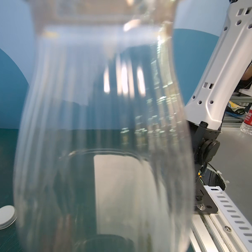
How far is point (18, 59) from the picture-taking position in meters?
0.467

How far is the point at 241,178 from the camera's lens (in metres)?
0.403

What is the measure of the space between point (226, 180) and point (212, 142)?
16.5 centimetres

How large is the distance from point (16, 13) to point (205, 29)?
0.604 meters

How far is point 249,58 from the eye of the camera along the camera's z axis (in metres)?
0.250

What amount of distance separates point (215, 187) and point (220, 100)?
0.680ft

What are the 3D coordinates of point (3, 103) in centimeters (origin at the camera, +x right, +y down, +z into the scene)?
(-49.5, -8.7, 51.8)

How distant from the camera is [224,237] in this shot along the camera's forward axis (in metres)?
0.262

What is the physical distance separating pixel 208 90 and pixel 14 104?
64.5 cm

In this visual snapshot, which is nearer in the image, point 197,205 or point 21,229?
point 21,229

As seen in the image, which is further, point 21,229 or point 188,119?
point 188,119

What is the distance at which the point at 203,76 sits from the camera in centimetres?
28.5

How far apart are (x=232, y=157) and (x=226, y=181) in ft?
0.463

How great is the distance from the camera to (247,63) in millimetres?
252

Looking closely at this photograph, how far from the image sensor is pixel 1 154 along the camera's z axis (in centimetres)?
37.3

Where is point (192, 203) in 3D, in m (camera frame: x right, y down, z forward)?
(0.136, 0.150, 0.302)

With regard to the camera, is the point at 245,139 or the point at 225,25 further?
the point at 245,139

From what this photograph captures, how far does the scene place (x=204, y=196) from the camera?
323 millimetres

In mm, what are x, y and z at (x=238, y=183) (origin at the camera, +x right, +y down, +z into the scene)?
(279, 137, 385)

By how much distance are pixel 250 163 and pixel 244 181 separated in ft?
0.339

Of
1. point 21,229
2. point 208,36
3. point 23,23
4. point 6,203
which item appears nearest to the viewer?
point 21,229

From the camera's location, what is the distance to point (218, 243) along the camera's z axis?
9.94 inches

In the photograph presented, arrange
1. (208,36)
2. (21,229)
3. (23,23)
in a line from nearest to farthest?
(21,229) → (23,23) → (208,36)
